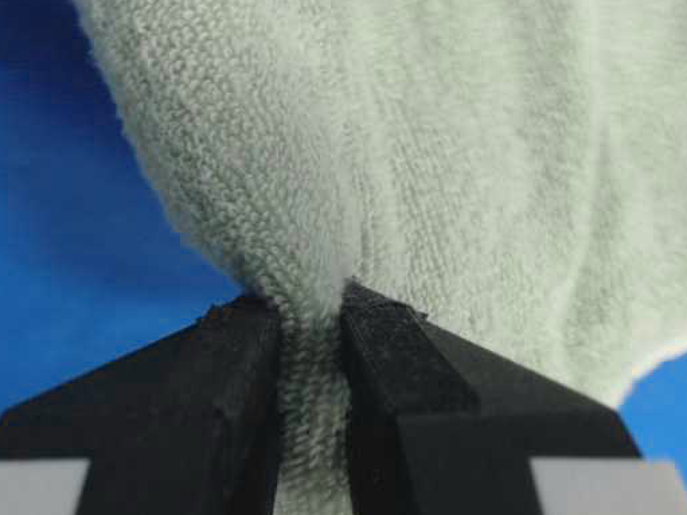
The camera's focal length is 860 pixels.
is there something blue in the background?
yes, a blue surface
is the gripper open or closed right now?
mostly closed, fingers pinched together
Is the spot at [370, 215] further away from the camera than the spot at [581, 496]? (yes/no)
Yes.
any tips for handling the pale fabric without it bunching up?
Pinch it near an edge or corner and move slowly so it hangs freely without bunching.
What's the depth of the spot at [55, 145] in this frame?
Measured from the camera, the spot at [55, 145] is 178 millimeters away.
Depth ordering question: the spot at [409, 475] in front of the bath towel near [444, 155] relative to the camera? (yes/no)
Yes.
